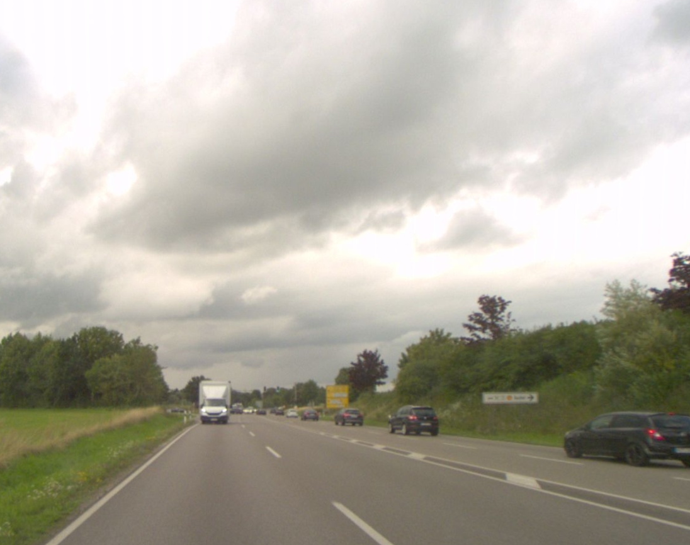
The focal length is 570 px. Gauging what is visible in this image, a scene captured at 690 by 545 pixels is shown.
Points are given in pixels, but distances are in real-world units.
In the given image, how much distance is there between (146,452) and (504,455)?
11.8m

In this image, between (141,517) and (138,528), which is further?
(141,517)

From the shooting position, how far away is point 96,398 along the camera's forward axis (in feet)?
221

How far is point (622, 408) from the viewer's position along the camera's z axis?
94.3 ft

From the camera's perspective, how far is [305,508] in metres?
8.40

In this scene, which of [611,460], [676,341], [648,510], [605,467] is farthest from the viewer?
[676,341]

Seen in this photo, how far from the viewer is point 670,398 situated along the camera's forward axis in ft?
88.5

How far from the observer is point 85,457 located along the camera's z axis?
56.3ft

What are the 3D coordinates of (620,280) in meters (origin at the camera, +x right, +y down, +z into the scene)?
(12.73, 0.88, 32.39)

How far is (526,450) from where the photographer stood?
22320 millimetres

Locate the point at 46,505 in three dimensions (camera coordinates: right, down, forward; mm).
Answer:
(-4765, 3615, 7911)

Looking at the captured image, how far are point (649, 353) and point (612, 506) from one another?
65.8 ft

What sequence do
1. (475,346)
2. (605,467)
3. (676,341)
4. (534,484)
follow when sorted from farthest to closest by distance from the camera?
(475,346)
(676,341)
(605,467)
(534,484)

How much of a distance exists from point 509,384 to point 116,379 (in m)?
41.4

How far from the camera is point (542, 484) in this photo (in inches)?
477

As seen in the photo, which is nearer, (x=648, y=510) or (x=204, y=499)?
(x=204, y=499)

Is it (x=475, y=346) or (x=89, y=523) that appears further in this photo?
(x=475, y=346)

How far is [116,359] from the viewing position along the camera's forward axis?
2436 inches

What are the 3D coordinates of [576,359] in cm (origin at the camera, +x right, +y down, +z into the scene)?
(1276, 538, 3681)

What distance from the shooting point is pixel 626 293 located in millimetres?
31806

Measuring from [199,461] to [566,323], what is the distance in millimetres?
28825

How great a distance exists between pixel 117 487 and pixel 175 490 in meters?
1.46

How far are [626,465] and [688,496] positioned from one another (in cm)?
663
